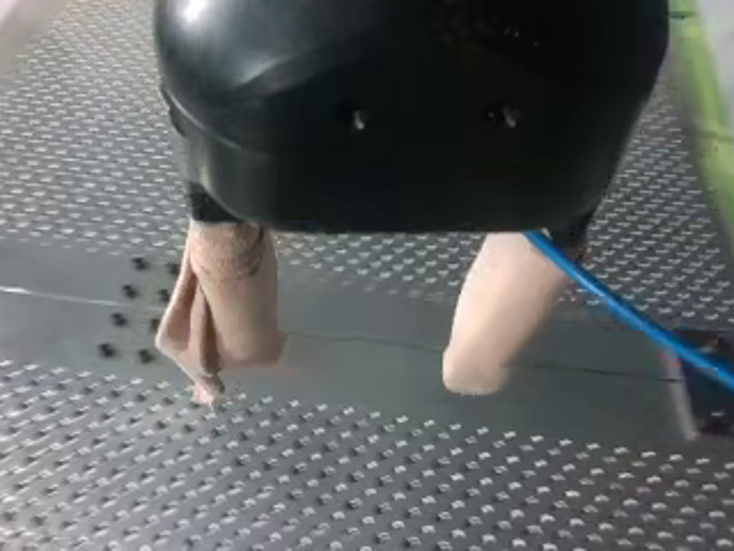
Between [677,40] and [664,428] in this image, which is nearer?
[664,428]

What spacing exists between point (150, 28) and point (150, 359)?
471 mm

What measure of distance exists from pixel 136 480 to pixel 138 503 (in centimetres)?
1.5

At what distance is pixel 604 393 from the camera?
1.801 ft

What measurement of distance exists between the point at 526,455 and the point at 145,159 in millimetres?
444

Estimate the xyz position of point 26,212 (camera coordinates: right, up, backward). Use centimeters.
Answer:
(-30.5, 5.7, -61.4)

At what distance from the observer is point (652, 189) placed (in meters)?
0.716

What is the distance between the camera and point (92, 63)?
767 mm

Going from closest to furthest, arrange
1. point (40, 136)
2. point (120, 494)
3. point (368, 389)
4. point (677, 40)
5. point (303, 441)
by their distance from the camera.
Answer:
point (120, 494), point (303, 441), point (368, 389), point (40, 136), point (677, 40)

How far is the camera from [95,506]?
0.448 m

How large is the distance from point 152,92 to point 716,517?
2.116 ft

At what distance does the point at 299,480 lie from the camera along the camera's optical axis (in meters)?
0.475

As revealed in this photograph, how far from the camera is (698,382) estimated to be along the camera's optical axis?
1.835 ft

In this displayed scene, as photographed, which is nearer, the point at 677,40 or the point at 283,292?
the point at 283,292

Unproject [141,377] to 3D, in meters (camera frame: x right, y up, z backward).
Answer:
(-0.170, -0.077, -0.516)

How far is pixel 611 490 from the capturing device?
497 millimetres

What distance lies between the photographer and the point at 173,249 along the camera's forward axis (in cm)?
60.3

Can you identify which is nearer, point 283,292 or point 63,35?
point 283,292

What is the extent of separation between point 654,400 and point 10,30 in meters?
0.773

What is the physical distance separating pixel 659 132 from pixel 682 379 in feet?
1.081

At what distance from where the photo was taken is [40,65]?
75.6 cm

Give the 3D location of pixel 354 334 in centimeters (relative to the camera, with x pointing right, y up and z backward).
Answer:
(-1.0, -4.7, -56.2)

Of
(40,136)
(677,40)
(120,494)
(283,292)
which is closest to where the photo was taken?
(120,494)
